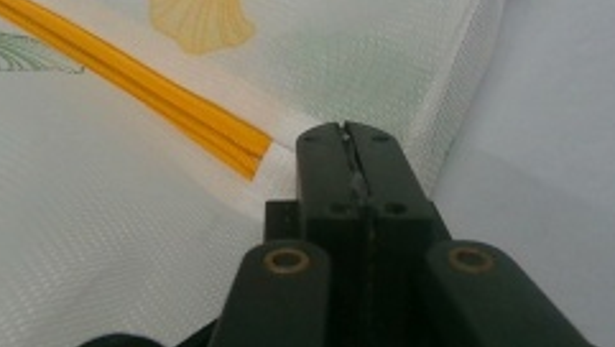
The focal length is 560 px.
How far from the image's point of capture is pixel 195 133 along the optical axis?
0.392ft

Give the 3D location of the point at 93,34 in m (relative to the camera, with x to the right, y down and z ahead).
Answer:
(-0.058, -0.038, 0.146)

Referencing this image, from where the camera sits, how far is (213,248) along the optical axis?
0.106 metres

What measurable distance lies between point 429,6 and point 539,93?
3.8 cm

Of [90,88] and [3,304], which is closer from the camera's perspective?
[3,304]

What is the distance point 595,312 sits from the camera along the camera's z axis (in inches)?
4.40

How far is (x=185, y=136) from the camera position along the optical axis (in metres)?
0.121

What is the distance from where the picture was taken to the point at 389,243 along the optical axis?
2.92 inches

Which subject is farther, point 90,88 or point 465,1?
point 90,88

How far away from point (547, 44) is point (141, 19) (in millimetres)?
103

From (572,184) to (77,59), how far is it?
0.411ft

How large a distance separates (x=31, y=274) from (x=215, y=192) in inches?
1.57

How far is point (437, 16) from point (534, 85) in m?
0.037

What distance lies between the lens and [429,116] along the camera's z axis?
102 millimetres

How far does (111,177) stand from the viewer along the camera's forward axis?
11.8cm

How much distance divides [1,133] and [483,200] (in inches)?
4.61

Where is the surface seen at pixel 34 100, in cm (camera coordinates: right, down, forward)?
(-7.0, -1.9, 13.9)

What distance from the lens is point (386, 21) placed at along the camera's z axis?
4.49 inches

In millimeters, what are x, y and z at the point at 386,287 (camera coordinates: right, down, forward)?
(10, 15, 74)

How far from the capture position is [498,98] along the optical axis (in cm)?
10.2
